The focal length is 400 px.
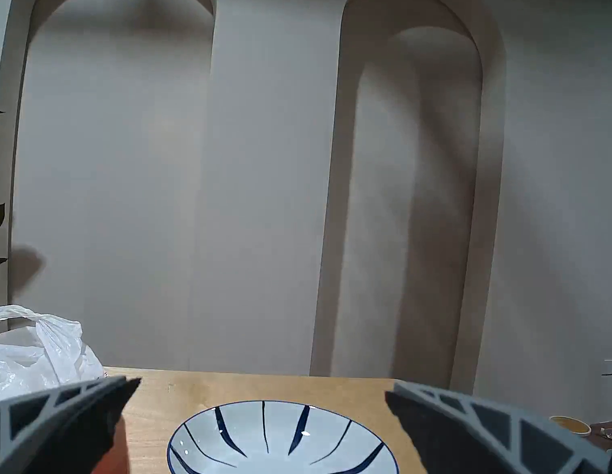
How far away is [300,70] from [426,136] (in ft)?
2.395

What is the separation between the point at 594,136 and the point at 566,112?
8.67 inches

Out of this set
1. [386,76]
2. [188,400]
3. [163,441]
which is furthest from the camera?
[386,76]

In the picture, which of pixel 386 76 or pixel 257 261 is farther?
pixel 386 76

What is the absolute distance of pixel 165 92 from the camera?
1622 mm

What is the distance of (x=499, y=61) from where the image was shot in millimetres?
1878

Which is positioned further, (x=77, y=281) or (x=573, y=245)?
(x=573, y=245)

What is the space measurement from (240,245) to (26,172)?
3.148ft

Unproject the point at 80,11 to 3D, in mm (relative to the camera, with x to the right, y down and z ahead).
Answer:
(-938, -983, 1520)

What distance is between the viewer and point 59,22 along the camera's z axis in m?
1.500

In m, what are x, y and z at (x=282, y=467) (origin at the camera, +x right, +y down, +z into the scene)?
(-0.019, 0.222, 0.356)

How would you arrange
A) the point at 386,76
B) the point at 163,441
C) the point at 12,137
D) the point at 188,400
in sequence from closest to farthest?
the point at 163,441
the point at 188,400
the point at 12,137
the point at 386,76

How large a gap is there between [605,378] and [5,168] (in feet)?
10.485

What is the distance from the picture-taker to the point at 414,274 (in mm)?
1981

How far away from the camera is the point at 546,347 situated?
1949 millimetres

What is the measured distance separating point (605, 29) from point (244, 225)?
7.223 ft

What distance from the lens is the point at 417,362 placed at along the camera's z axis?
2.013 m

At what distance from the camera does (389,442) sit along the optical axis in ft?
1.460

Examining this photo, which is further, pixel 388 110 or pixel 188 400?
pixel 388 110

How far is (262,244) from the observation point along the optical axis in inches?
63.20

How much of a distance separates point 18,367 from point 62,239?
131.1 cm

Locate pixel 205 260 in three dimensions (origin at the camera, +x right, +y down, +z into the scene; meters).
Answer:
(-0.405, 0.089, 1.581)

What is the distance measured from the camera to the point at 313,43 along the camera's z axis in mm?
1604
